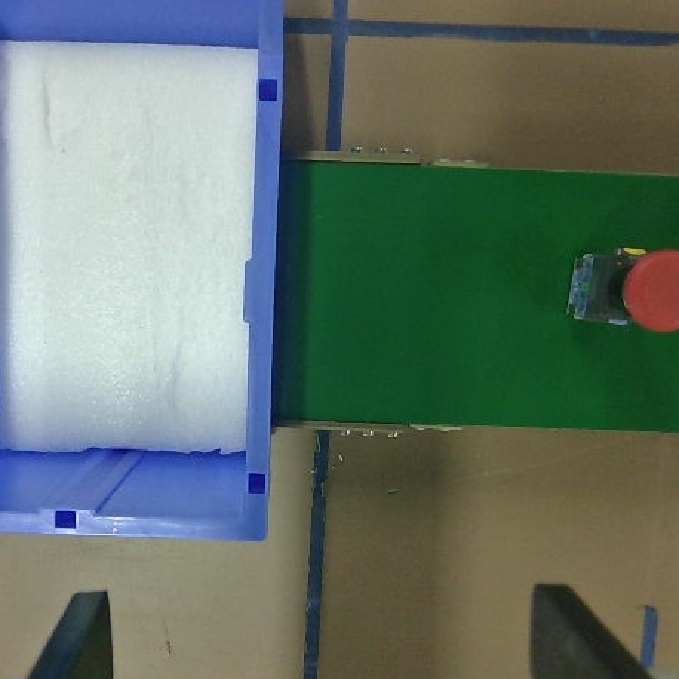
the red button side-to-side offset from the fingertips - right: 17.6 cm
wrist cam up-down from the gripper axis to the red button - up: 7.2 cm
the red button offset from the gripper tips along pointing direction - 17.4 cm
